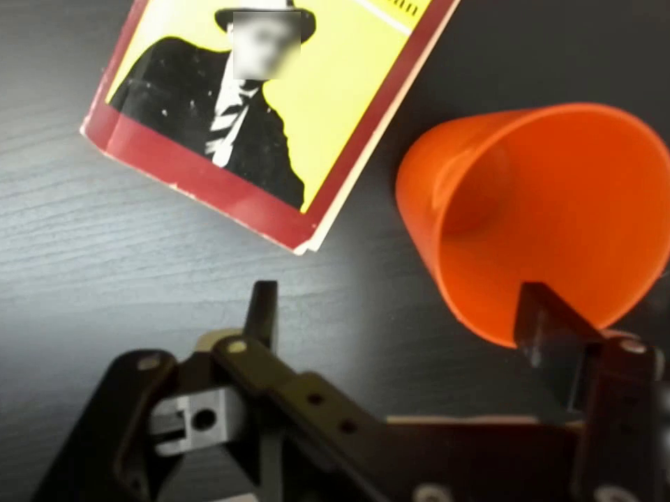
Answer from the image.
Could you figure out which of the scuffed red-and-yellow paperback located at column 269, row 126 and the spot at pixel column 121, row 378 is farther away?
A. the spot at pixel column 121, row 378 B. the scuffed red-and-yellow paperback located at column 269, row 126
B

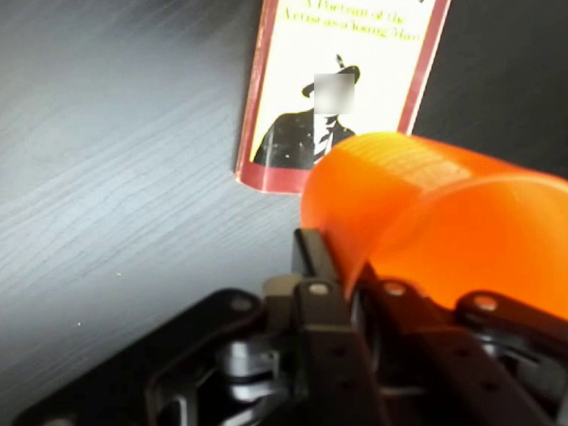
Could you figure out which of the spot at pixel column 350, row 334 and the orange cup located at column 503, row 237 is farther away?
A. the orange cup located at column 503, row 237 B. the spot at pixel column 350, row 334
A

